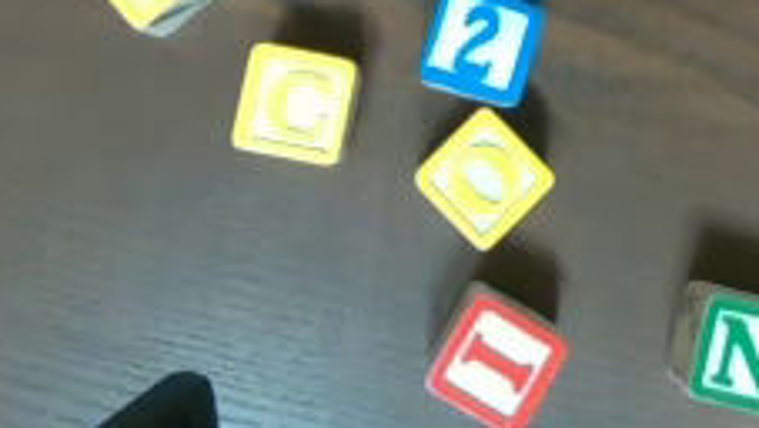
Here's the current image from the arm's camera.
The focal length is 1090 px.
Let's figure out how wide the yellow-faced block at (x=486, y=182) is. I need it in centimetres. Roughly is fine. The yellow-faced block at (x=486, y=182): about 3 centimetres.
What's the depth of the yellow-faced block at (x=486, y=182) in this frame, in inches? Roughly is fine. I'd say 12 inches.
